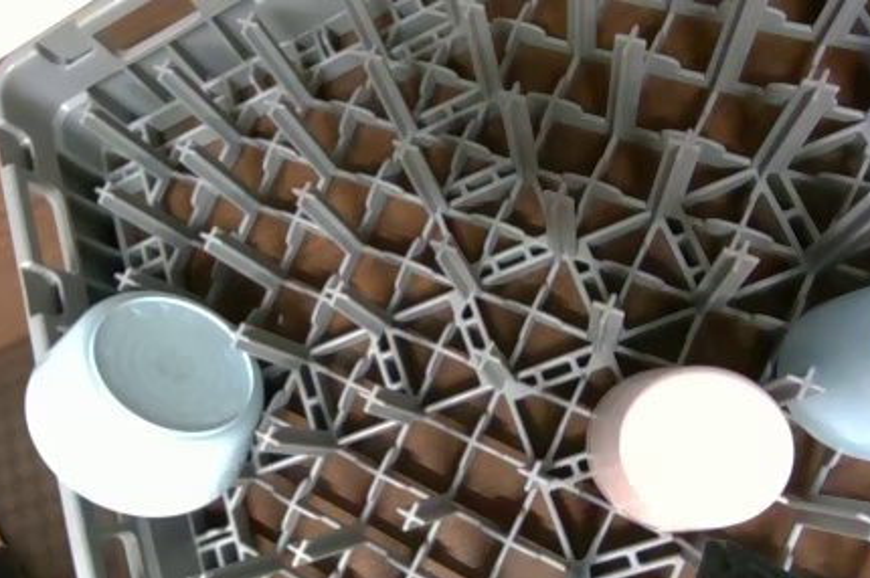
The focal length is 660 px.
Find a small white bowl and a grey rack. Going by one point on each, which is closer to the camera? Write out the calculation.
Small white bowl: at (142, 397), depth ≈ 29.6 cm
Grey rack: at (355, 124), depth ≈ 40.7 cm
Depths: 29.6 < 40.7
Closer to the camera: small white bowl
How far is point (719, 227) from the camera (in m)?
0.327
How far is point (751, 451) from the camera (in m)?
0.231
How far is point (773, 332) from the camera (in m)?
0.320
